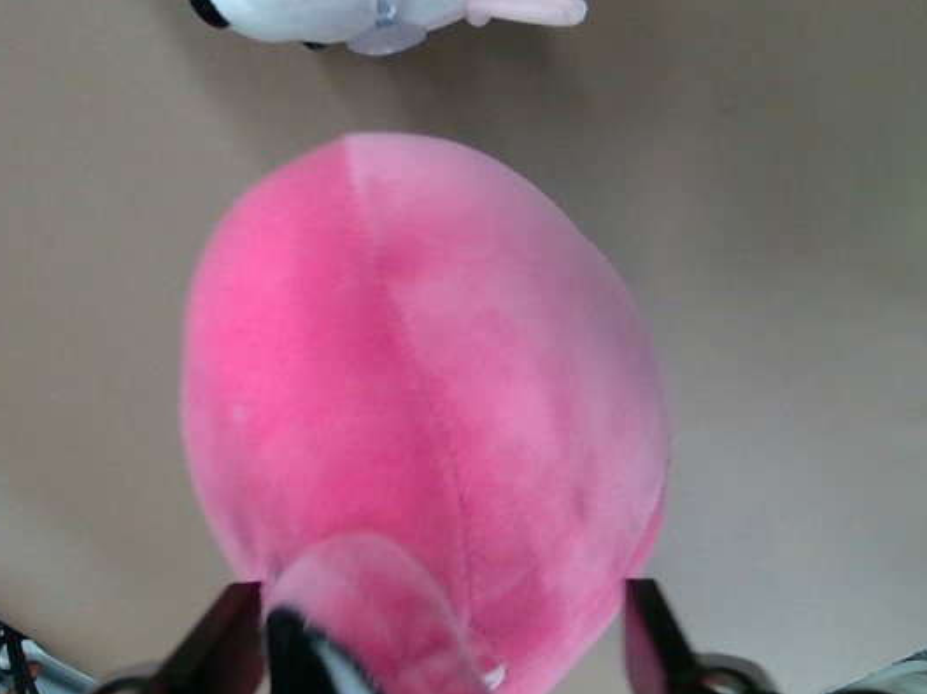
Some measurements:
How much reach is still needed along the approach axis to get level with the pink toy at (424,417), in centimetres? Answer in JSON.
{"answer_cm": 1.5}

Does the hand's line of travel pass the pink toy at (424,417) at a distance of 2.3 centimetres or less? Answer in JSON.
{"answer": false}

